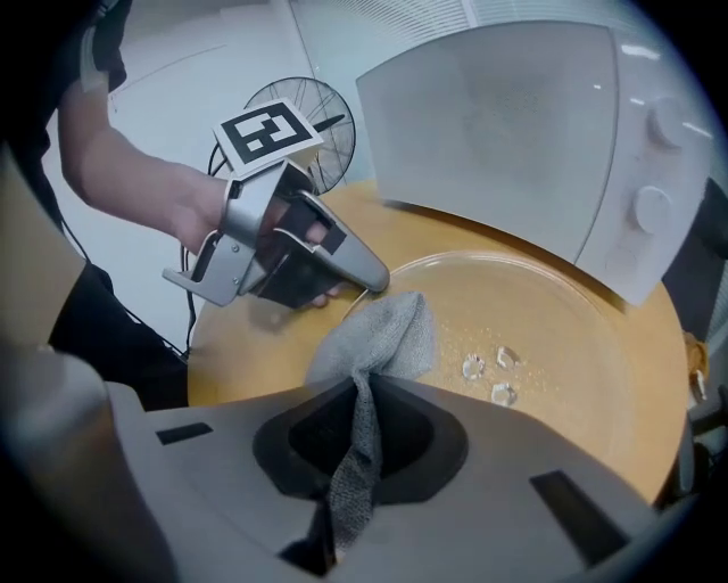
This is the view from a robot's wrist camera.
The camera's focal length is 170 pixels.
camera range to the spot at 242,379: 14.1 cm
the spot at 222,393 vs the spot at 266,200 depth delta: 4.6 cm
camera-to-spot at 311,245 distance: 12.3 cm
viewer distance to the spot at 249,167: 8.0 cm
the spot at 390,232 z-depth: 27.0 cm
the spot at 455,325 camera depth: 13.3 cm
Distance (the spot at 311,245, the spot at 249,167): 6.7 cm
